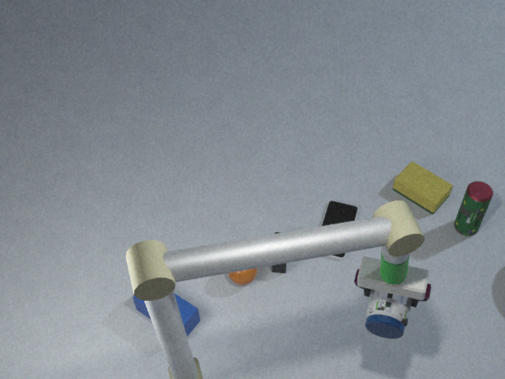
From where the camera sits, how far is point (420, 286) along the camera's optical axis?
1.107 meters

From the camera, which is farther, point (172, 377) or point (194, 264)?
point (172, 377)

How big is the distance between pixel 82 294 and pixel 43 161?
0.391 m

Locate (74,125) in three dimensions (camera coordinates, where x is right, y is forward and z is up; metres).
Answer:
(-0.444, 1.754, 0.158)

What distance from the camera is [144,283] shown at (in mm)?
891

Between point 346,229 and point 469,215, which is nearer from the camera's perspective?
point 346,229

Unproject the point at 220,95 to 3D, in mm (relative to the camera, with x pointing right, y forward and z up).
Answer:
(-82, 1808, 240)

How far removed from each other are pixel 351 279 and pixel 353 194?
0.223 m

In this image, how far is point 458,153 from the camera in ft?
5.497

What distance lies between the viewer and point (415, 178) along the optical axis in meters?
1.581

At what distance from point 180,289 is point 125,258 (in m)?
0.146

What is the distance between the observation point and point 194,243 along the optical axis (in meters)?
1.535

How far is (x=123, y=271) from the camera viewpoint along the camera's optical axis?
1.496m

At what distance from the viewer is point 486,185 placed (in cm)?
144.7

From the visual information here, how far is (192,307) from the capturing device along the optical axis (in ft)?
4.527

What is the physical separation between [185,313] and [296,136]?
0.558 meters
